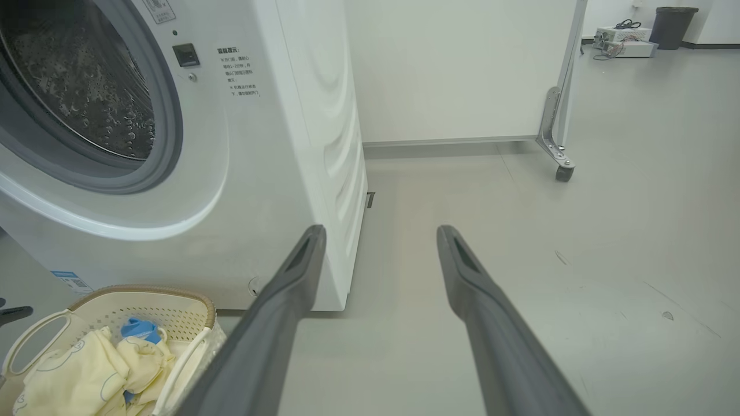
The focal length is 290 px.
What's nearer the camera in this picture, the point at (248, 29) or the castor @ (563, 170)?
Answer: The point at (248, 29)
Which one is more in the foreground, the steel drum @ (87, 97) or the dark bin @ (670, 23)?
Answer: The steel drum
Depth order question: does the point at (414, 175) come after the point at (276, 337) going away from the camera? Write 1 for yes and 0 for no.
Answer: 1
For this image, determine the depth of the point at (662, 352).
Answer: Approximately 17.4 in
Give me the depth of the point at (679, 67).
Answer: Approximately 64.9 in
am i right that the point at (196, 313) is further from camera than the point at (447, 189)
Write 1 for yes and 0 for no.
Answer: 0
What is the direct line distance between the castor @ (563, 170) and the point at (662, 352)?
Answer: Approximately 21.3 in
